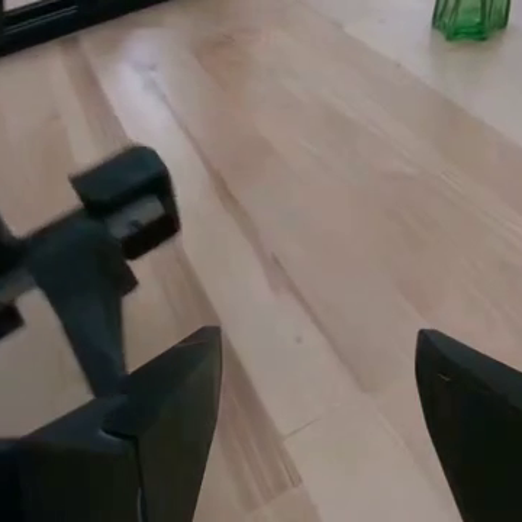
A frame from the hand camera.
Q: If you want to line up with the green vase, is it a left or a right move?
(1) left (2) right
A: 2
Q: For the tool to point directly at the green vase, does it move up or down in the camera picture?
(1) down (2) up
A: 2
Q: Tool tip moves 200mm along its heading. Still short of the green vase afterwards?
(1) Yes (2) No
A: 1
